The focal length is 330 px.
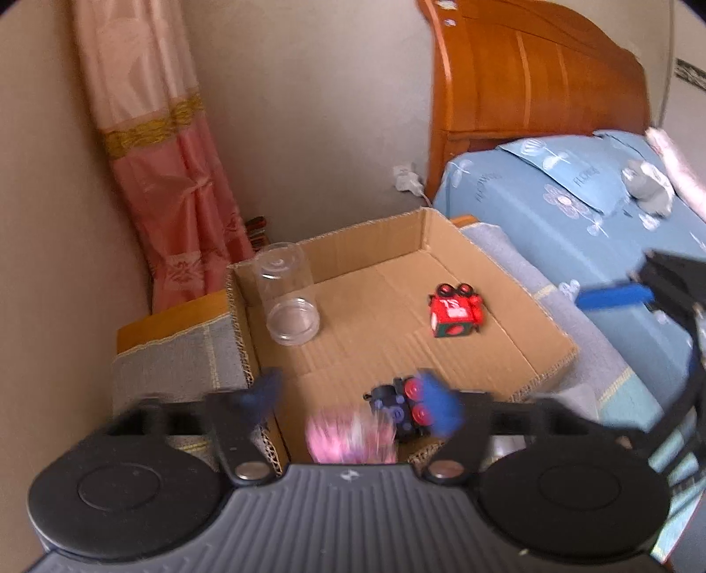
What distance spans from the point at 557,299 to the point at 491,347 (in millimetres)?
151

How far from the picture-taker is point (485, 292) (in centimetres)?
32.8

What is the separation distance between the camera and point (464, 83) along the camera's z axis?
79.3 centimetres

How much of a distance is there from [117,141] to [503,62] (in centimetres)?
110.8

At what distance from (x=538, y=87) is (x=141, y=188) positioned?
1281 mm

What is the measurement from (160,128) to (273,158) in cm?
50.1

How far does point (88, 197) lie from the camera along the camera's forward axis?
0.420 m

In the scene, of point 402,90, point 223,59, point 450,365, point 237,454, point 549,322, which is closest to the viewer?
point 237,454

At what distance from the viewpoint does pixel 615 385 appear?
0.268 meters

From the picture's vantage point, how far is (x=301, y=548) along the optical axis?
0.040 metres

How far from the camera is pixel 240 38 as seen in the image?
651mm

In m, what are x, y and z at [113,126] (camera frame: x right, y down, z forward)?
(-0.426, -0.303, 0.417)

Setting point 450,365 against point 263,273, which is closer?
point 263,273

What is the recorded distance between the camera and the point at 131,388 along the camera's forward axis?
29.3 cm

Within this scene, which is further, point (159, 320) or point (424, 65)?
point (424, 65)

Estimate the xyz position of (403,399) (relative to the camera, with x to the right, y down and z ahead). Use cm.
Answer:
(4.1, 8.1, 24.3)

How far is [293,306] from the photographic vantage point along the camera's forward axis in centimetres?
30.2

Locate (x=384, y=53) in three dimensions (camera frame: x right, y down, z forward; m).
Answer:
(0.106, -0.756, 0.819)

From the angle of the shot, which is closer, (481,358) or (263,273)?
(263,273)

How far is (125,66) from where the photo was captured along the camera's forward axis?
351mm

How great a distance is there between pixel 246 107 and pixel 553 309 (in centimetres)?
89.9

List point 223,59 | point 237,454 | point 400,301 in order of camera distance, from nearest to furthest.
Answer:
point 237,454 → point 400,301 → point 223,59

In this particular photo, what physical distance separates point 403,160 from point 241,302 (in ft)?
3.237
